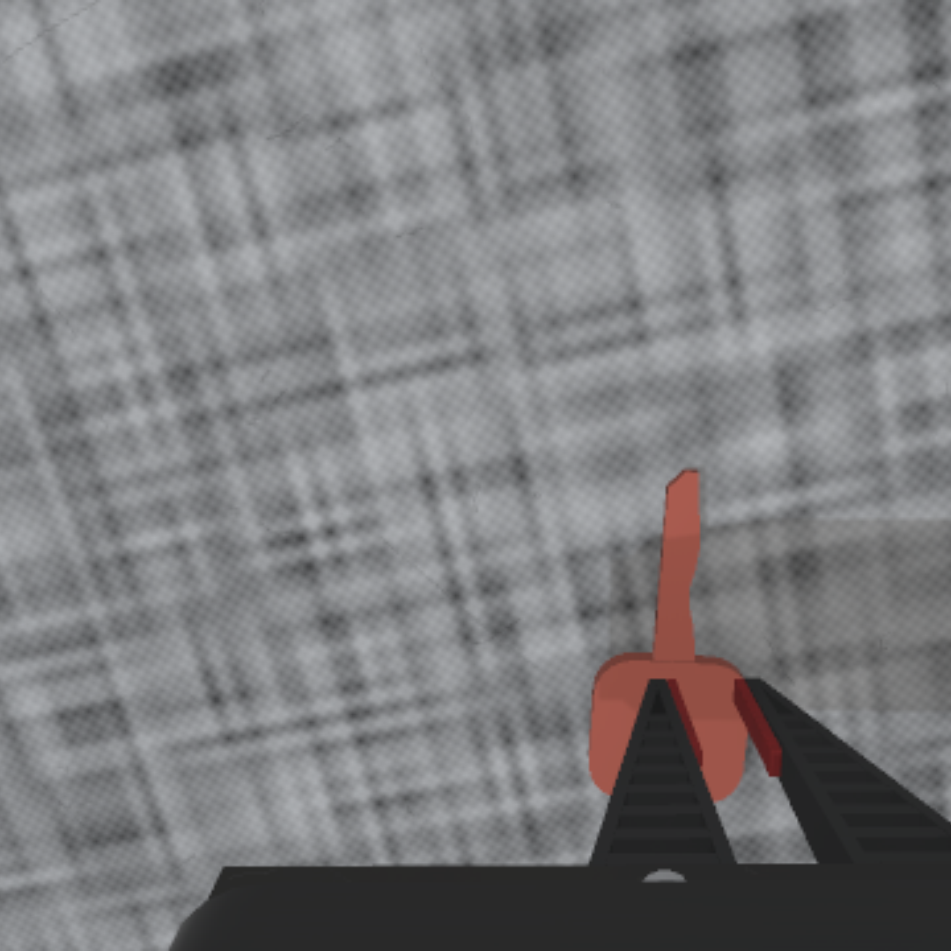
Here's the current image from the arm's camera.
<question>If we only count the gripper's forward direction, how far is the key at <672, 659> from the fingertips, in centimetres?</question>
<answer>Approximately 0.9 cm.</answer>
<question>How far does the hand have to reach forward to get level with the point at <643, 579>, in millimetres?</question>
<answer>Approx. 12 mm.</answer>
